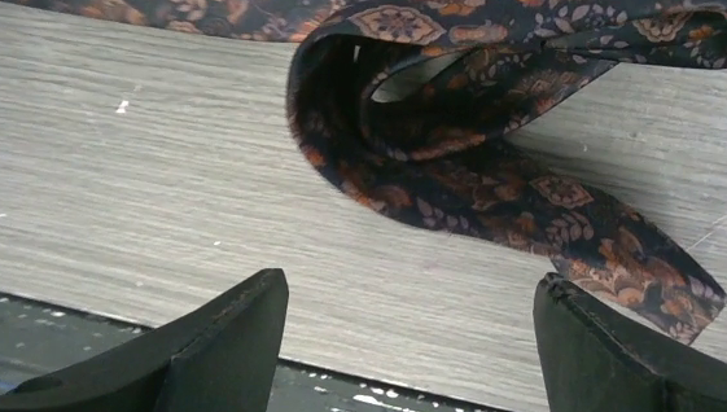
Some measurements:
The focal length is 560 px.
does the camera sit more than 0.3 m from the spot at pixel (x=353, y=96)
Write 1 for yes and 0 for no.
0
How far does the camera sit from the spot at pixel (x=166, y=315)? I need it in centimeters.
29.2
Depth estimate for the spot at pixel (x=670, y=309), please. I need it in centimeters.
19.6
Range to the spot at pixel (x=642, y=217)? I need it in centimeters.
20.4
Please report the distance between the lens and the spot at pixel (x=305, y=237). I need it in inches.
10.0
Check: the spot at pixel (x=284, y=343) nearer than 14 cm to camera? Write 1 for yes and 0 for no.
0
